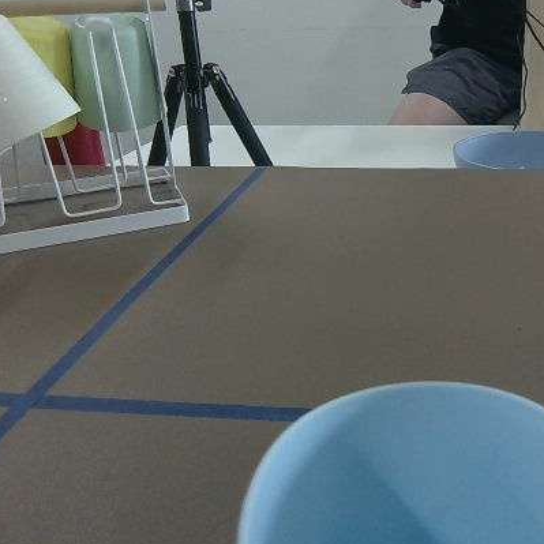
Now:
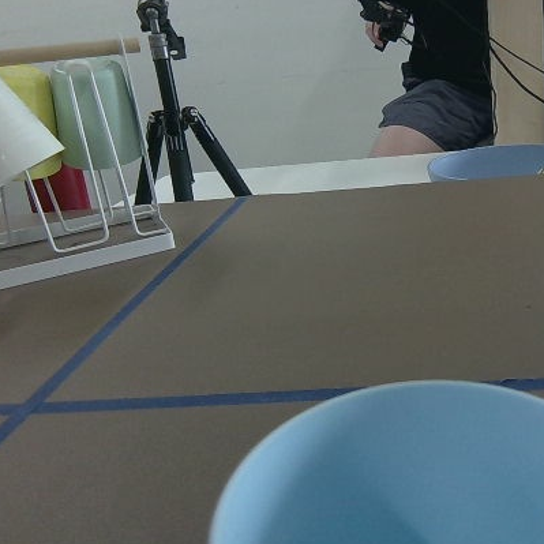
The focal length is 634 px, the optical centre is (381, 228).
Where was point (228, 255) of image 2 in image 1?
[244, 235]
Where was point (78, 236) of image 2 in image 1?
[89, 197]
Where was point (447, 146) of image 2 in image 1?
[471, 119]
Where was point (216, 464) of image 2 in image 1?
[223, 491]
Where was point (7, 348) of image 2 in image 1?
[11, 324]
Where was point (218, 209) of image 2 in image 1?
[236, 179]
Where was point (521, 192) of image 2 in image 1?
out of view
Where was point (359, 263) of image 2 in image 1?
[380, 259]
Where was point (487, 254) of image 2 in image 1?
[515, 261]
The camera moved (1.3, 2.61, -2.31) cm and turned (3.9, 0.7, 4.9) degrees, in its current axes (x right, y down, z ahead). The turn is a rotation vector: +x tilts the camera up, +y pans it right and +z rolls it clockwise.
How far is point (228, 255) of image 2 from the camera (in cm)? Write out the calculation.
Match in image 1: (244, 235)
Lens distortion: small
With the camera's turn undone = (244, 235) rotated by (-3.9, -0.7, -4.9) degrees = (238, 290)
Shift in y = 290 − 255 = 35 px
Pixels from centre = 290 − 228 = 62 px
Depth = (focal length × move down − pixels from centre × move ahead) / shift = (634 × 2.61 − 62 × (-2.31)) / 35 = (1654.74 − (-143.22)) / 35 = 1797.96 / 35 = 51.4 cm
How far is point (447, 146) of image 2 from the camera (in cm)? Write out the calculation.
Match in image 1: (471, 119)
Lens distortion: small
With the camera's turn undone = (471, 119) rotated by (-3.9, -0.7, -4.9) degrees = (455, 156)
Shift in y = 156 − 146 = 10 px
Pixels from centre = 156 − 228 = -72 px
Depth = (focal length × move down − pixels from centre × move ahead) / shift = (634 × 2.61 − (-72) × (-2.31)) / 10 = (1654.74 − 166.32) / 10 = 1488.42 / 10 = 148.8 cm
